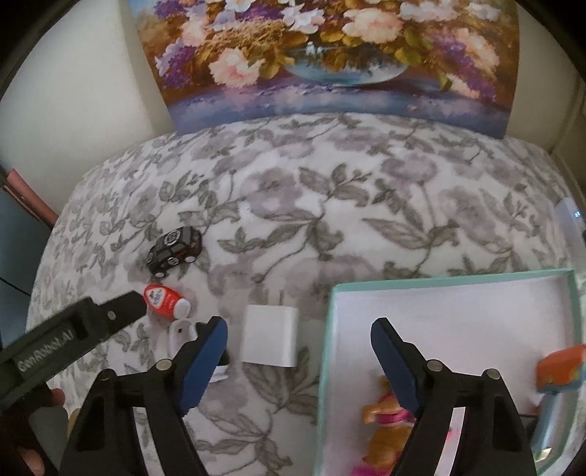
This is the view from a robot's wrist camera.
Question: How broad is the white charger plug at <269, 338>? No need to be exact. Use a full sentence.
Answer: Width-wise, the white charger plug at <269, 338> comes in at 4 cm.

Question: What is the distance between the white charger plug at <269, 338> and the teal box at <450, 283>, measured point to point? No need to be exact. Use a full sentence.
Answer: The distance separating the white charger plug at <269, 338> and the teal box at <450, 283> is roughly 14 cm.

